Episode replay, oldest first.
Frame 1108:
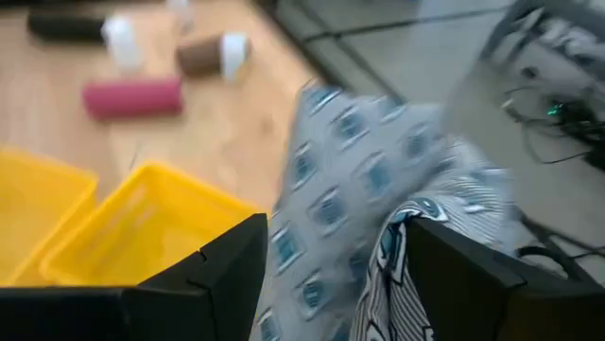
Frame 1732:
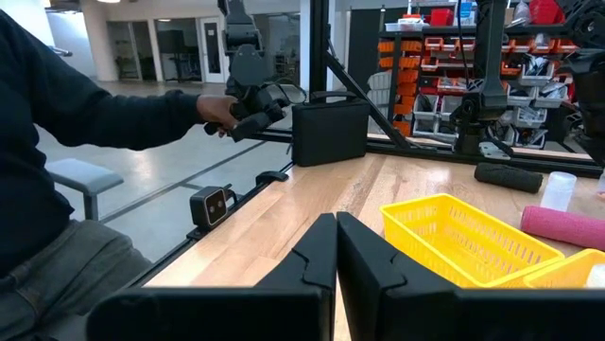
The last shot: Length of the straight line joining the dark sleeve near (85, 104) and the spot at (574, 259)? 68.3 centimeters
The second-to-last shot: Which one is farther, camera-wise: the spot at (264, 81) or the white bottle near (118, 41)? the spot at (264, 81)
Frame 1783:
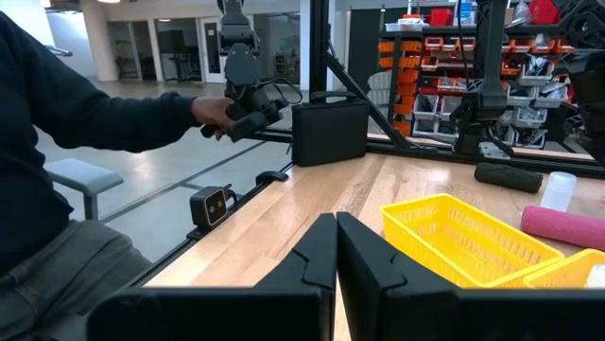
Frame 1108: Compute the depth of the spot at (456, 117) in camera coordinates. 180.9 centimeters
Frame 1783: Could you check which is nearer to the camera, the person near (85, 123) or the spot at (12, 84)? the spot at (12, 84)
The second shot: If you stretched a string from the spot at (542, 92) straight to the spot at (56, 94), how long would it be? 238.9 centimeters
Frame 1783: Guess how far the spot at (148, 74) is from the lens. 486.7 centimeters
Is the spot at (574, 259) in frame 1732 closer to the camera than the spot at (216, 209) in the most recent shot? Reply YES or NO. YES
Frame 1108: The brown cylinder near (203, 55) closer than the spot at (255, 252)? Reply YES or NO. NO
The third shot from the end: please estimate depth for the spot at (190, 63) 44.6 centimeters
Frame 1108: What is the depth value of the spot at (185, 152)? 37.9 centimeters
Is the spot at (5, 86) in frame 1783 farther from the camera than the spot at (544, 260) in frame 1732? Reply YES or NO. YES
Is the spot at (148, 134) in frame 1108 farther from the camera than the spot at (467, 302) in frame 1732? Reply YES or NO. YES
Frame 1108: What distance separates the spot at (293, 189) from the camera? 13.9 centimeters
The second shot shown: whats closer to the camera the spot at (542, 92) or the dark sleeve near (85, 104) the dark sleeve near (85, 104)
